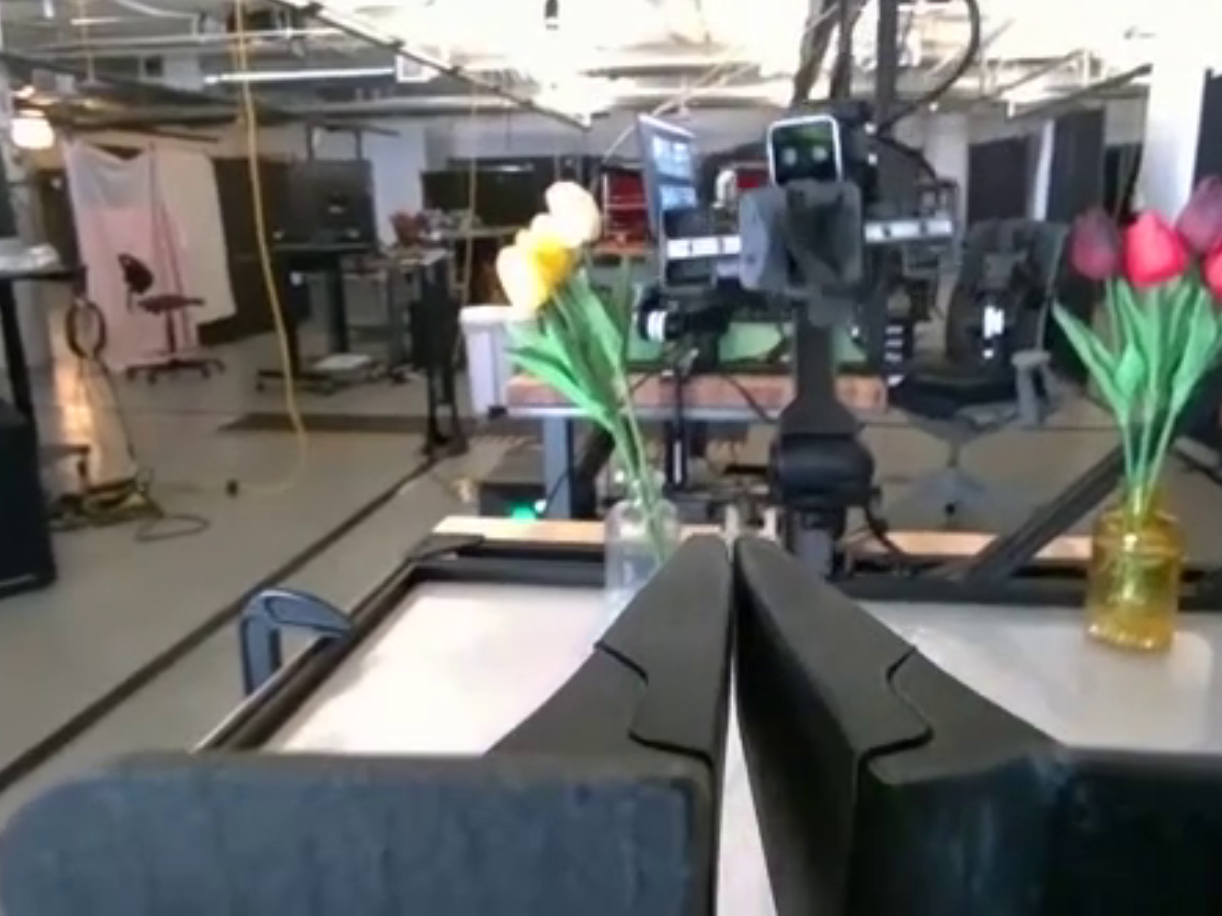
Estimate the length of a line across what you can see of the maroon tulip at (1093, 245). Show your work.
True size ~ 4.7 cm
Edge pixels: (1089, 211), (1097, 280)
Apparent size = sqrt((1097 - 1089)**2 + (280 - 211)**2) = 69 px
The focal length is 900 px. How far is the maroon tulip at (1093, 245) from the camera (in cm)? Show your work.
Distance = focal length * true size / apparent size = 900 * 4.7 / 69 = 61.3 cm
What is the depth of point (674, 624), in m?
0.08
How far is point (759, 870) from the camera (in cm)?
46.4
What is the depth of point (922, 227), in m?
0.53
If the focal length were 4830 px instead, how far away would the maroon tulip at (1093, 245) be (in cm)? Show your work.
Distance = focal length * true size / apparent size = 4830 * 4.7 / 69 = 329.0 cm
